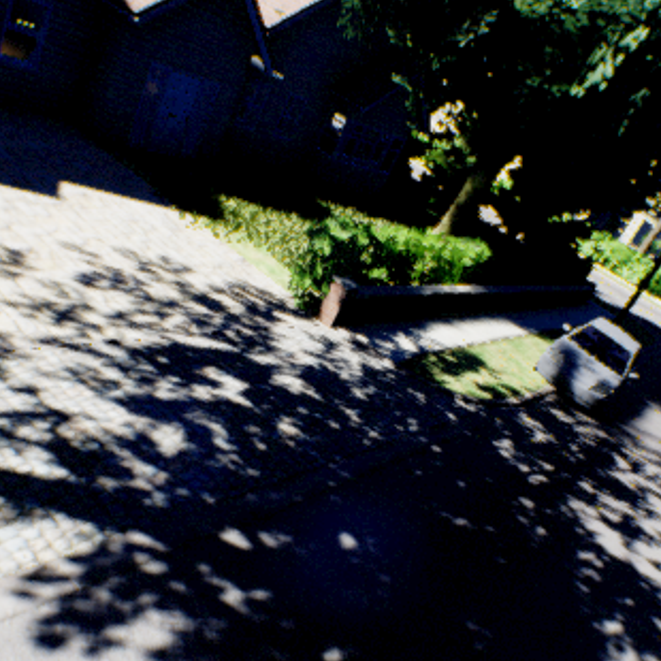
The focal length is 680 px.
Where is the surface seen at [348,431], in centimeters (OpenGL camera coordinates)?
(27, -159, -1029)

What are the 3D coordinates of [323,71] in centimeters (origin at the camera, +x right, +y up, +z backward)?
(-26, 897, -2492)

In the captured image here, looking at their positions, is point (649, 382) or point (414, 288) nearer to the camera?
point (414, 288)

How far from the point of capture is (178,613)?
595cm

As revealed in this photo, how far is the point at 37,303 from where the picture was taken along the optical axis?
31.8 ft

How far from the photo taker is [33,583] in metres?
5.60

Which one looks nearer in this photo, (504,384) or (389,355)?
(389,355)

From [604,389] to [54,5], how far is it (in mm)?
15842

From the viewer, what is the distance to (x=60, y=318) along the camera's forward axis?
960cm

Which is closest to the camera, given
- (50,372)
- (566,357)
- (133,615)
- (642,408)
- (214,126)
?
(133,615)

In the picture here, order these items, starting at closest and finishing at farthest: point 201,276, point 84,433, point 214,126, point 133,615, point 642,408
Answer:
1. point 133,615
2. point 84,433
3. point 201,276
4. point 642,408
5. point 214,126

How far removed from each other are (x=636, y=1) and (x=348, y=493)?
40.6ft

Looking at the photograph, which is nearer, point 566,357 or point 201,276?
point 201,276

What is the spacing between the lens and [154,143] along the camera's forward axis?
19.8m

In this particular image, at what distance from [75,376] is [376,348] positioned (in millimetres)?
6637

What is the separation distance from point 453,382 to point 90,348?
746 centimetres

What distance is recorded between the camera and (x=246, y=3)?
1879 cm

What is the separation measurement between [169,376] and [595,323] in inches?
492

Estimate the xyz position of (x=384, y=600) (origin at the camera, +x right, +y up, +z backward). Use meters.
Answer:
(0.60, -3.01, -7.31)

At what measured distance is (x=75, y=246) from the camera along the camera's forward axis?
11927mm

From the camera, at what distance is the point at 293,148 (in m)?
26.0

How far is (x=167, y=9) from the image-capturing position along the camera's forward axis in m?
17.2

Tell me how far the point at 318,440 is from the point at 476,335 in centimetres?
908
